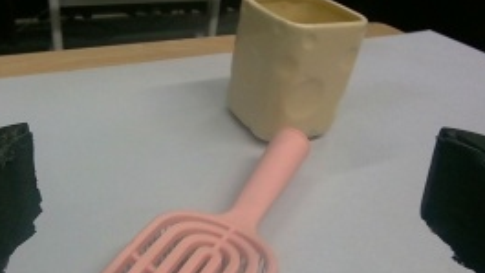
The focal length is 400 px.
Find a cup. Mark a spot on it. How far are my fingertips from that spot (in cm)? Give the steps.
Where the fingertips would meet: at (225, 153), depth: about 11.4 cm
Cup: at (295, 63), depth: about 29.9 cm
Ahead = object depth - fingertip depth = 29.9 - 11.4 = 18.5 cm
Right of the fingertips: about 6.8 cm
Down from the fingertips: about -5.5 cm
Total distance = sqrt(ahead^2 + right^2 + down^2) = sqrt(18.5^2 + 6.8^2 + (-5.5)^2) = 20.5 cm
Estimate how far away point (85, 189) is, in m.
0.28
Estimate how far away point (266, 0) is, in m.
0.35
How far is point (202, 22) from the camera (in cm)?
229.6
